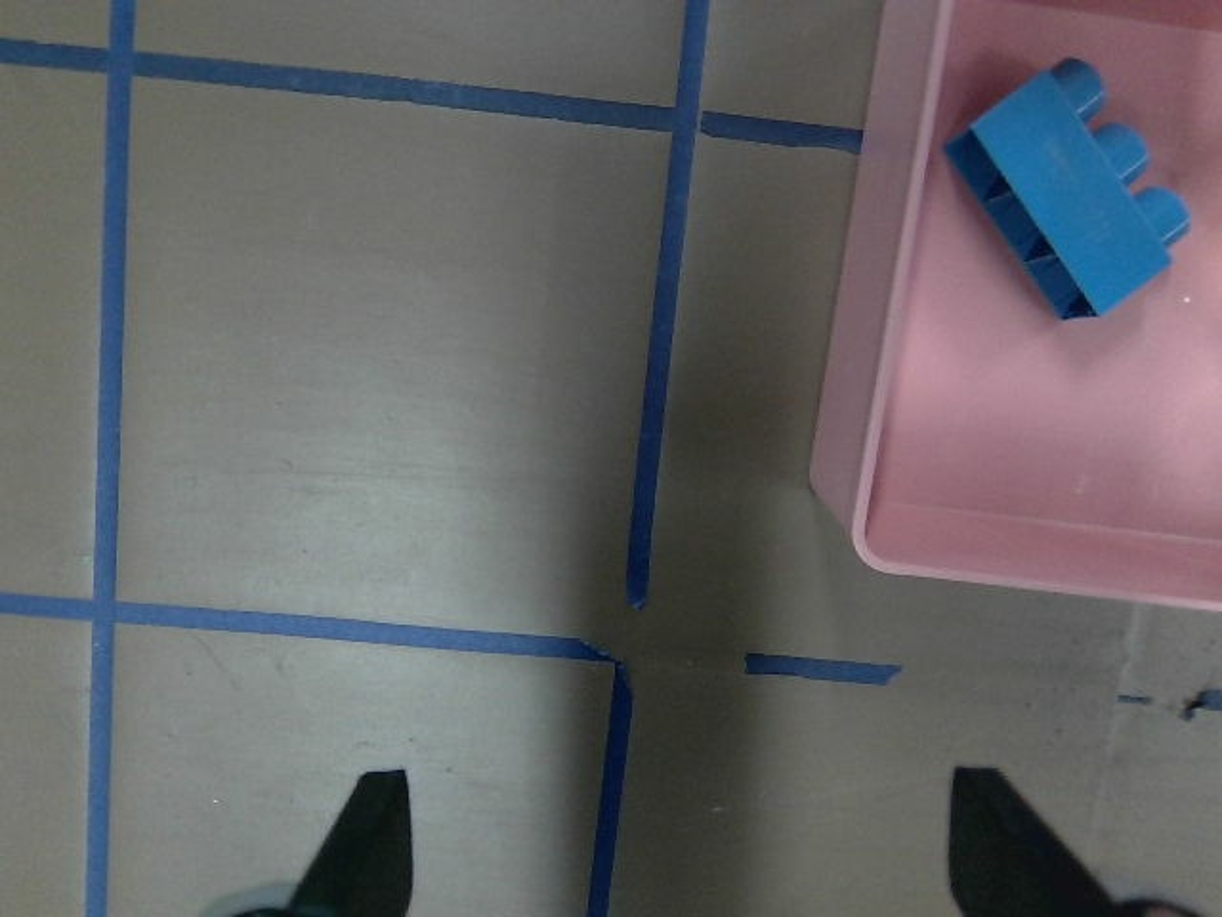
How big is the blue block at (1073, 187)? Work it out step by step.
True size ≈ 9.4 cm
Endpoints: (1010, 96), (1141, 286)
Size in the image = sqrt((1141 - 1010)^2 + (286 - 96)^2) = 231 px
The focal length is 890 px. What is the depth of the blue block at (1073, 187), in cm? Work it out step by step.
Depth = focal length * true size / size in the image = 890 * 9.4 / 231 = 36.2 cm
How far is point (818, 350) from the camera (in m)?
0.40
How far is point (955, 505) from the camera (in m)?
0.41
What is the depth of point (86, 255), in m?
0.38
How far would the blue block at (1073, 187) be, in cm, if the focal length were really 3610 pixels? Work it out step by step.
Depth = focal length * true size / size in the image = 3610 * 9.4 / 231 = 146.9 cm
